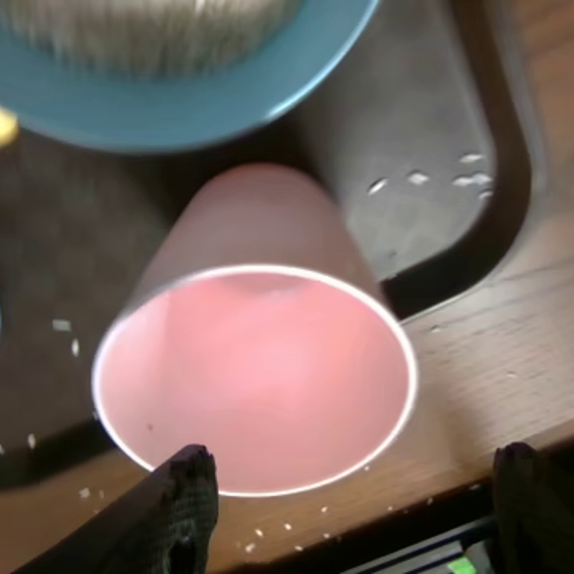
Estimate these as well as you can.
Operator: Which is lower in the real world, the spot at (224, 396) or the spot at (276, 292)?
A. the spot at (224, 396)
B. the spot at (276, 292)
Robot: B
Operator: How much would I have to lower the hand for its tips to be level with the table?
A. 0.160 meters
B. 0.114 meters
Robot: B
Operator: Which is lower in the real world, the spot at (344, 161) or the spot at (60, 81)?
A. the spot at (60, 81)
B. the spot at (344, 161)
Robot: B
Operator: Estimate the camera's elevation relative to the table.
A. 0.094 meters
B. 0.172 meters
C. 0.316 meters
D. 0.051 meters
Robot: B
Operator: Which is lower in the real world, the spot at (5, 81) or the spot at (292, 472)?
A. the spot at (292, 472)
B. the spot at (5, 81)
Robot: B
